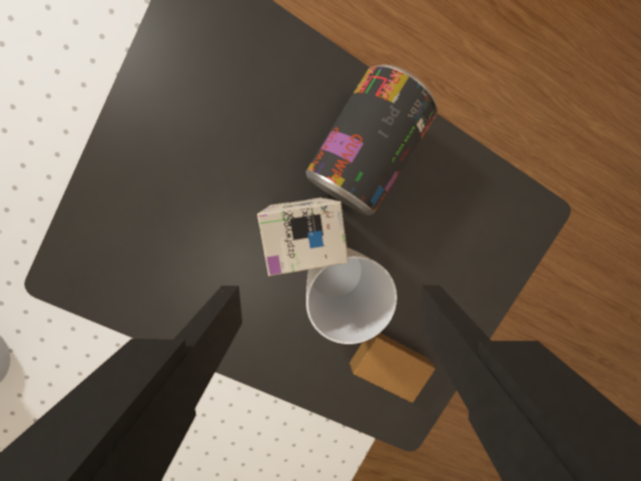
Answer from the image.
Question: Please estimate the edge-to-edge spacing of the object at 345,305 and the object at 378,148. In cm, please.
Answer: 3.5

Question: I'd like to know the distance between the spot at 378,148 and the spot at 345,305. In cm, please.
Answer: 15.8

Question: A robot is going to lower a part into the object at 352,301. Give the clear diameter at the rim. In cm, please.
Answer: 7.1

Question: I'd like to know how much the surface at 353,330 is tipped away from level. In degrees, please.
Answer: 86

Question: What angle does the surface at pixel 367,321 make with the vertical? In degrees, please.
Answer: 4

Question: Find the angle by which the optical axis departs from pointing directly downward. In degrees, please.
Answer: 11

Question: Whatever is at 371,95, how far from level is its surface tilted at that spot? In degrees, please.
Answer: 42

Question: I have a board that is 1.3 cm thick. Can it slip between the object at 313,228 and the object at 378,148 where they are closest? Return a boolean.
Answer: false

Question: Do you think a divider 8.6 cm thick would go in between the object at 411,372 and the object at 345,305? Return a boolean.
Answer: false

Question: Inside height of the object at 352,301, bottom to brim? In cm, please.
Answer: 8.5

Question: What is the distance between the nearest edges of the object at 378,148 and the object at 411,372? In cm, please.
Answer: 13.8

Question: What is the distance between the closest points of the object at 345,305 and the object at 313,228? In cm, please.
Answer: 0.5

